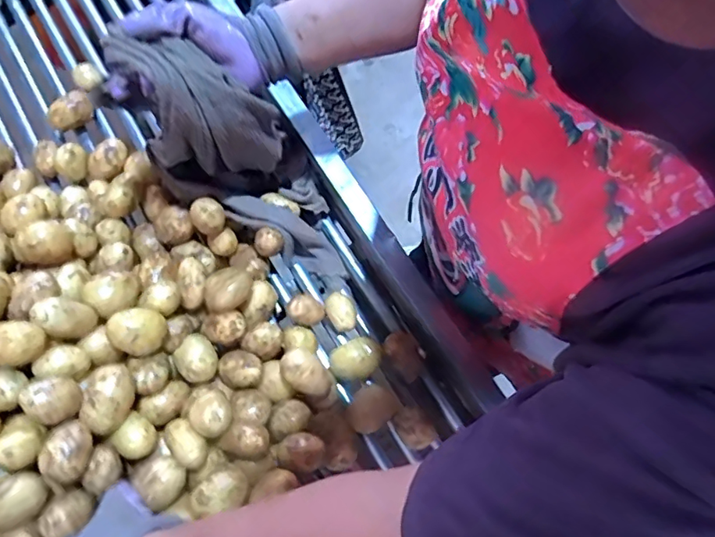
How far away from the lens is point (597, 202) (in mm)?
232

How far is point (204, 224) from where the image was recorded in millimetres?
540

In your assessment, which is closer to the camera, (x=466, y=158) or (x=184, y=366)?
(x=466, y=158)

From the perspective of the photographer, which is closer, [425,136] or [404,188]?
[425,136]

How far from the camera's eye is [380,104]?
5.082 feet

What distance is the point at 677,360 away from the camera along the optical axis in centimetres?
19.0

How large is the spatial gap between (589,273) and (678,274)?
0.048 m

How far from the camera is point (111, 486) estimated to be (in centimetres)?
42.4

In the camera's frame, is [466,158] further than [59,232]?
No

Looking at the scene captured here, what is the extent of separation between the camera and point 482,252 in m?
0.322

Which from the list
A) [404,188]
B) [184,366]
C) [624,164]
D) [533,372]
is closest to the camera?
[624,164]

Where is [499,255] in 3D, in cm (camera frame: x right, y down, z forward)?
(8.2, -0.7, 30.5)

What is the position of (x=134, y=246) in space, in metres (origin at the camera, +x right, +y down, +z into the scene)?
(-0.241, -0.024, 0.570)

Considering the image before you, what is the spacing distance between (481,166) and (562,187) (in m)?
0.061

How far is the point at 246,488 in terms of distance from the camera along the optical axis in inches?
17.64

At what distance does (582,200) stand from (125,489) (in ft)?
1.282

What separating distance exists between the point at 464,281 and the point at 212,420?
266 mm

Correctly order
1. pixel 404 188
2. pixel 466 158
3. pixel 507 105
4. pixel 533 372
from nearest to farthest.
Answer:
pixel 507 105
pixel 466 158
pixel 533 372
pixel 404 188

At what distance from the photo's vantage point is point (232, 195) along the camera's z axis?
557mm

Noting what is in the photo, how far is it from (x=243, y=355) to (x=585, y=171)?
0.370 meters

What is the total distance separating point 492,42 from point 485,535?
0.220 metres

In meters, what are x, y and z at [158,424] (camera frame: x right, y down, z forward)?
(-0.183, 0.144, 0.484)

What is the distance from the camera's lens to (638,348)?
214mm
